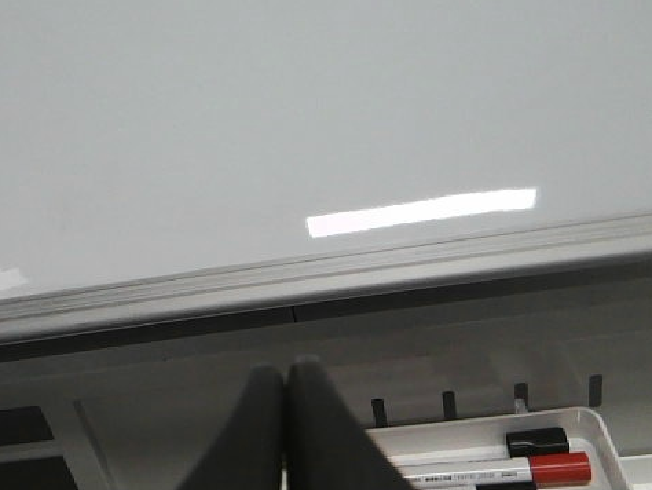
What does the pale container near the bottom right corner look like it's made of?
Plastic
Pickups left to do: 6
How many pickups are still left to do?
6 pickups
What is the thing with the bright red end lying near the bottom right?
It is a marker pen with a white barrel.
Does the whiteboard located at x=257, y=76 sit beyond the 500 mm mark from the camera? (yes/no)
No.
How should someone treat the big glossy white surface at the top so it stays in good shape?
Wipe it gently, don't scratch it.
